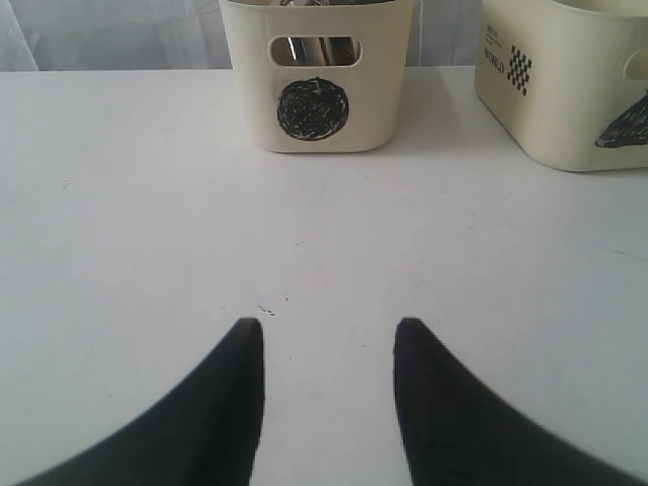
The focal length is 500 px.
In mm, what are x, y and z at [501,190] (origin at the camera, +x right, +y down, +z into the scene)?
(159, -26, 444)

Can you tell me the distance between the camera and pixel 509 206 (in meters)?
0.426

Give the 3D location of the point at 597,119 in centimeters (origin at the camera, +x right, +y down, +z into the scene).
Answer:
(22.7, -8.3, 41.7)

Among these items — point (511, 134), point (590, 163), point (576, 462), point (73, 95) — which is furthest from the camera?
point (73, 95)

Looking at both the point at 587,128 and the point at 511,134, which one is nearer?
the point at 587,128

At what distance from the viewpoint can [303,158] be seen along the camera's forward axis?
49.9cm

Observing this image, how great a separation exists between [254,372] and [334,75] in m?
0.371

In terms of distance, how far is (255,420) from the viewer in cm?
10.7

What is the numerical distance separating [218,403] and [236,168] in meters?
0.419

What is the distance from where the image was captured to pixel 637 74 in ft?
1.276

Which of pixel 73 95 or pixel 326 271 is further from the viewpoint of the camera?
pixel 73 95

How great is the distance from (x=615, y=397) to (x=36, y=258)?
0.398 meters

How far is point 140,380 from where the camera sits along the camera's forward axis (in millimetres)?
291

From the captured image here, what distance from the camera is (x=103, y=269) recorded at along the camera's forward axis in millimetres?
369

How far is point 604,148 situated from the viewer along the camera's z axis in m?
0.434

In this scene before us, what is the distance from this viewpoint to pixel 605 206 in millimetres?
423

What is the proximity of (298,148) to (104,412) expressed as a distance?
296 mm
